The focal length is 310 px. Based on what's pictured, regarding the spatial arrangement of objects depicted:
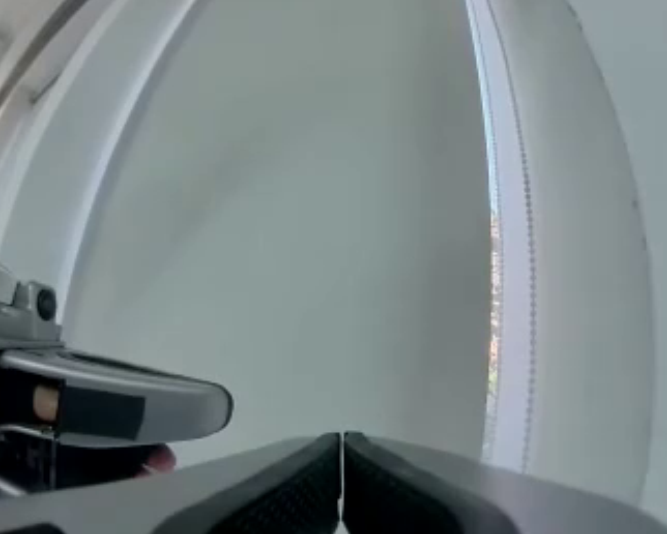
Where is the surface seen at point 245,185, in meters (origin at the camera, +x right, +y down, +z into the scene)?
(-0.124, -0.115, 0.429)

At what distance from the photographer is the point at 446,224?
1.010 ft

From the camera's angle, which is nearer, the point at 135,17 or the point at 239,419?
the point at 239,419

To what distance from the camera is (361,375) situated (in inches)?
11.77

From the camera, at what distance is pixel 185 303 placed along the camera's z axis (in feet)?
1.355

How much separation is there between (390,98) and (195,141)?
1.106ft

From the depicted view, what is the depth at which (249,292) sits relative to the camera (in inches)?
14.82

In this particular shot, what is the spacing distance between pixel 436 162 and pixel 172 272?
0.388 meters

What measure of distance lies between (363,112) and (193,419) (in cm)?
38.9

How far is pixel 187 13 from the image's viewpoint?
2.410 feet

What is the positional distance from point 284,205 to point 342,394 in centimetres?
23.6

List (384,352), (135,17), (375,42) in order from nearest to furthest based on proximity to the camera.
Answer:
(384,352)
(375,42)
(135,17)

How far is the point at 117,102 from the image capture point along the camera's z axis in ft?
1.993

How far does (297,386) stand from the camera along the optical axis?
32.1cm

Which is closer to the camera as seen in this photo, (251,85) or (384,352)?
(384,352)

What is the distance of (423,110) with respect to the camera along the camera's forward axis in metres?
0.355

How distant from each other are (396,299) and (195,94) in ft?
1.845

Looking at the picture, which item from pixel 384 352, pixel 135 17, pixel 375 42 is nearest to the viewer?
pixel 384 352

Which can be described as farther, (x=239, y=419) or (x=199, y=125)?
(x=199, y=125)

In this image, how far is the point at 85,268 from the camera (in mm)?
543

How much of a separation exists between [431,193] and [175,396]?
0.298m

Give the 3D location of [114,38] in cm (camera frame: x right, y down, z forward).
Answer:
(-52.3, -54.5, 57.4)

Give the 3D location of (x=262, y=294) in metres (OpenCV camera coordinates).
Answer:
(-0.085, 0.033, 0.369)
